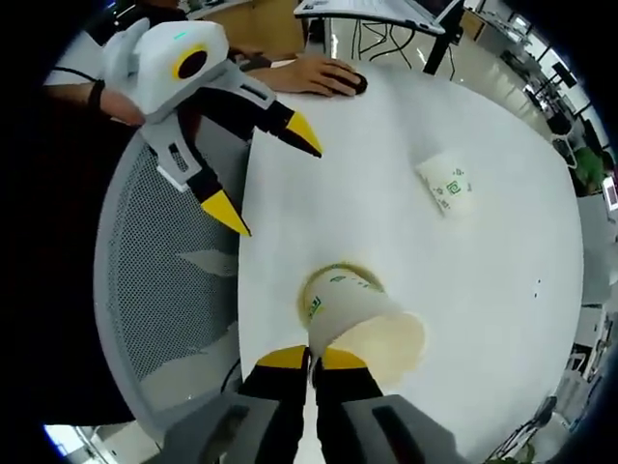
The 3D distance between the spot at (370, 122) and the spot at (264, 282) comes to 11.7 inches.
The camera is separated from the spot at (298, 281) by 10.3 inches.
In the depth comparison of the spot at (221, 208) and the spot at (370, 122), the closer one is the spot at (221, 208).
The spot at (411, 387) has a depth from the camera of 9.3 inches.
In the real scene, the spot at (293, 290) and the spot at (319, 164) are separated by 7.0 inches, point to point.
